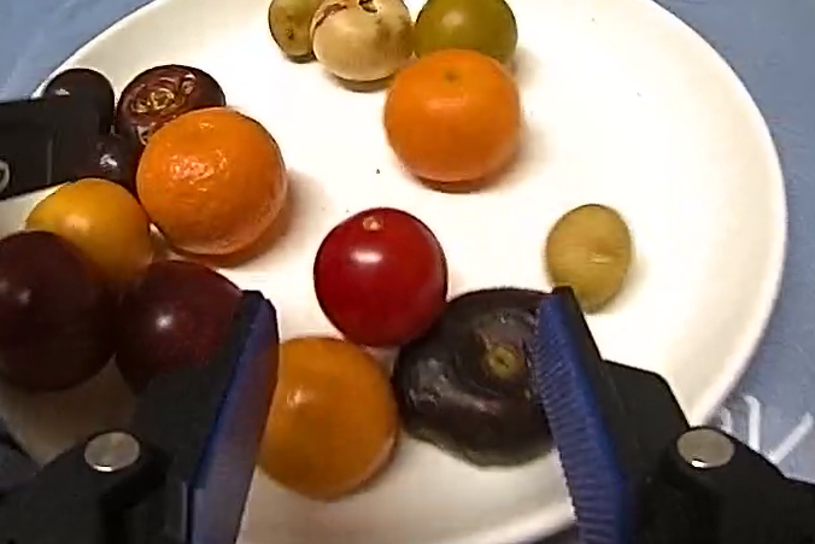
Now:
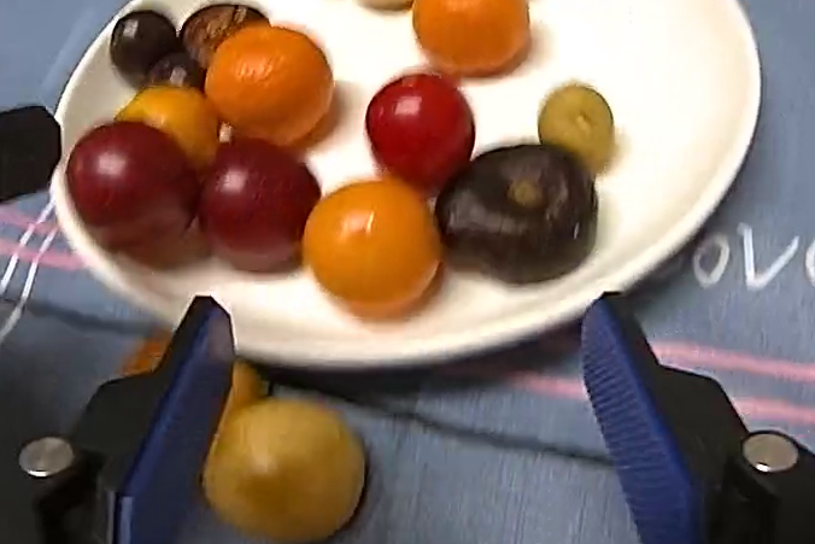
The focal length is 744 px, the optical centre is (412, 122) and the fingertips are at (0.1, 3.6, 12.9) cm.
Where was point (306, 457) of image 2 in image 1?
out of view
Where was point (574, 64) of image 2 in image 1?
[576, 176]
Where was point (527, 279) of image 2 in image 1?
[498, 462]
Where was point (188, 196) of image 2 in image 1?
[106, 327]
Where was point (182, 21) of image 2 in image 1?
[123, 86]
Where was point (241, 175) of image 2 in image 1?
[166, 313]
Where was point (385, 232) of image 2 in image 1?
[333, 401]
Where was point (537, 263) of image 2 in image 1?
[511, 446]
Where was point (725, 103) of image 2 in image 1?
[746, 233]
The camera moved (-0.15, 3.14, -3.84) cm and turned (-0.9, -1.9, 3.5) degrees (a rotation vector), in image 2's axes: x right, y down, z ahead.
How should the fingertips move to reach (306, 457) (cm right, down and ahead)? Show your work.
Match in image 1: out of view, so can't triangulate
Estimated depth ≈ 15.4 cm
Right of the camera ≈ -2.4 cm
Down from the camera ≈ 7.5 cm
From the fingertips = (right, down, depth) - fingertips = (-2.4, 7.5, 15.4) - (0.1, 3.6, 12.9) = (-2.5, 3.9, 2.5) cm
Would closing now pinch that exact spot? no
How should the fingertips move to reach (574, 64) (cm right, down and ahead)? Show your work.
Match in image 1: (576, 176)
Lens distortion: small
With the camera's turn undone = (576, 176) rotated by (0.9, 1.9, -3.5) degrees = (605, 154)
Shift in y = 154 - 64 = 90 px
Pixels from centre = 154 - 122 = 32 px
Depth = (focal length * move down - pixels from centre * move ahead) / shift = (744 * 3.14 - 32 * (-3.84)) / 90 = (2336.16 - (-122.88)) / 90 = 2459.04 / 90 = 27.3 cm
Right of the camera ≈ 6.1 cm
Down from the camera ≈ -2.2 cm
From the fingertips = (right, down, depth) - fingertips = (6.1, -2.2, 27.3) - (0.1, 3.6, 12.9) = (6.0, -5.8, 14.4) cm
Would closing now pinch that exact spot? no
